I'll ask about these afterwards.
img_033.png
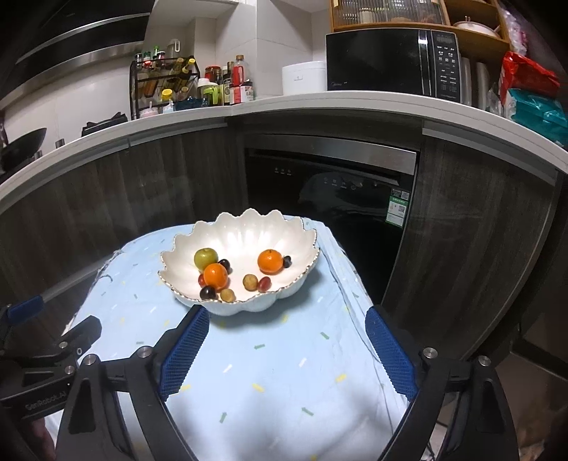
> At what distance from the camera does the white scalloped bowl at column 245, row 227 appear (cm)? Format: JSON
{"value_cm": 48}
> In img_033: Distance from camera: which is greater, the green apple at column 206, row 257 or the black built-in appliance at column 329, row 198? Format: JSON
{"value": "black built-in appliance"}
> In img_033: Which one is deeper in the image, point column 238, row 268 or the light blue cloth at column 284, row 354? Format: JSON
{"value": "point column 238, row 268"}
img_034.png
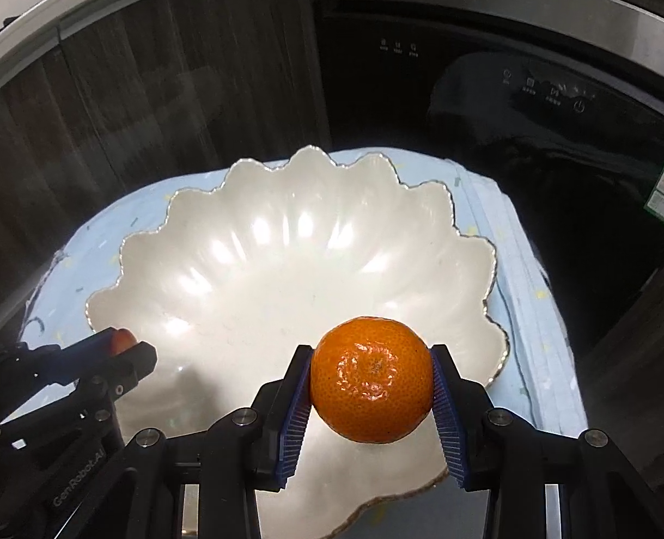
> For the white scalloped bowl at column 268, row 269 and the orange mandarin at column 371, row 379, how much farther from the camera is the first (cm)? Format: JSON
{"value_cm": 19}
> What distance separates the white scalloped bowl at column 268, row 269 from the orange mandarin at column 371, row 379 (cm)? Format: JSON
{"value_cm": 20}
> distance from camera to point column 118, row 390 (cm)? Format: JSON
{"value_cm": 13}
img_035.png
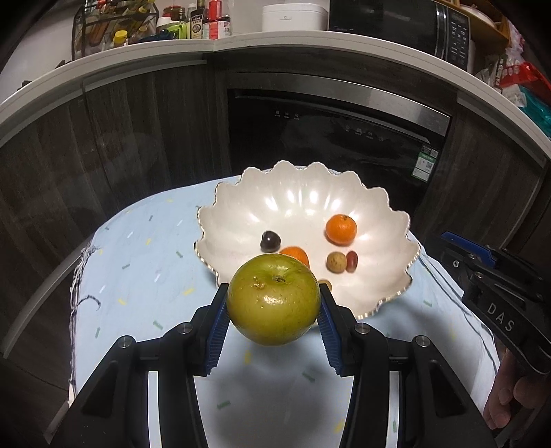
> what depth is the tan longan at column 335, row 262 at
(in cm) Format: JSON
{"value_cm": 25}
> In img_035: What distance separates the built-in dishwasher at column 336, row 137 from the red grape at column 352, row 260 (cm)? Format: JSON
{"value_cm": 34}
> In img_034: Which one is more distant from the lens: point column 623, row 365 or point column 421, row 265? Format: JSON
{"value": "point column 623, row 365"}
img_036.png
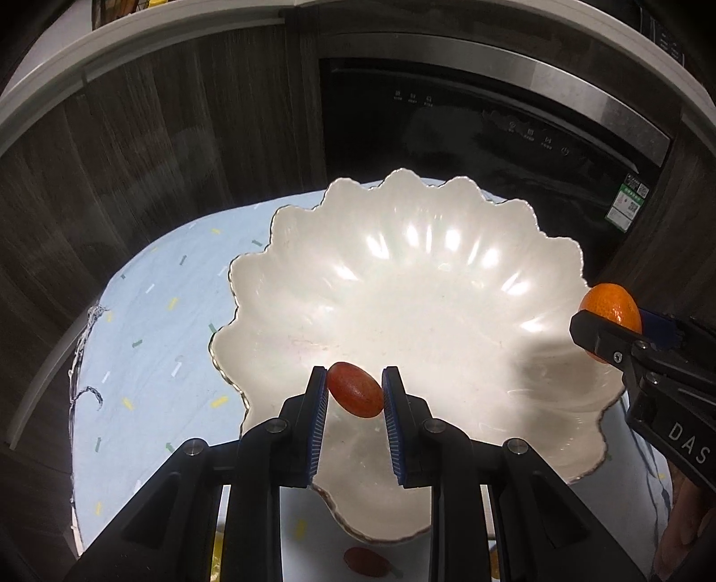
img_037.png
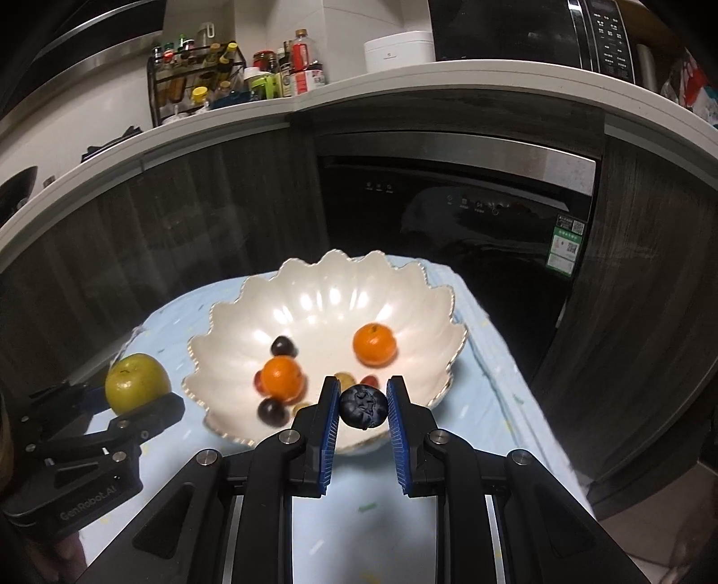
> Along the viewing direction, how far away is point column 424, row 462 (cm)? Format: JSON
{"value_cm": 7}
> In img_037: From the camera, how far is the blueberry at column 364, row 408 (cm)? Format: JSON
{"value_cm": 11}
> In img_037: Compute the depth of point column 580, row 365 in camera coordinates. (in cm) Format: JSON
{"value_cm": 36}
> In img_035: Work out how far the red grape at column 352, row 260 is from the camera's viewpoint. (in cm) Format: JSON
{"value_cm": 26}
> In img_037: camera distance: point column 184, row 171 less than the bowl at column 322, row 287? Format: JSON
{"value": false}
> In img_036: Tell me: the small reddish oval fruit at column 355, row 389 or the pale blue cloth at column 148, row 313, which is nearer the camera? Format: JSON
{"value": "small reddish oval fruit"}
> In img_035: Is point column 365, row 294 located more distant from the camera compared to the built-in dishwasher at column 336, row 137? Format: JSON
{"value": false}
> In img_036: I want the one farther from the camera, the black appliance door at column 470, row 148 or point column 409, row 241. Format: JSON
{"value": "black appliance door at column 470, row 148"}
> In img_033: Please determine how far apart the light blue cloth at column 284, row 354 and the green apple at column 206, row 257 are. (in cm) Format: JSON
{"value_cm": 22}
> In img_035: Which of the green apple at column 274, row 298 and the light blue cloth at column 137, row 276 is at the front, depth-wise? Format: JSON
{"value": "green apple"}
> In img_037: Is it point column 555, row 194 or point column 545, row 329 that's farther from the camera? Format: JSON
{"value": "point column 545, row 329"}
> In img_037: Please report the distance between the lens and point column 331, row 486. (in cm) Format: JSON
{"value_cm": 20}
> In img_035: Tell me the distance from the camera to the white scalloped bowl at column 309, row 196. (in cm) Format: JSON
{"value_cm": 35}
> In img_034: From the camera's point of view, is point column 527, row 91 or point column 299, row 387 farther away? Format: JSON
{"value": "point column 527, row 91"}
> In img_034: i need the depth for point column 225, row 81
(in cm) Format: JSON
{"value_cm": 48}
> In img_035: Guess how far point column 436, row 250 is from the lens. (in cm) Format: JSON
{"value_cm": 13}
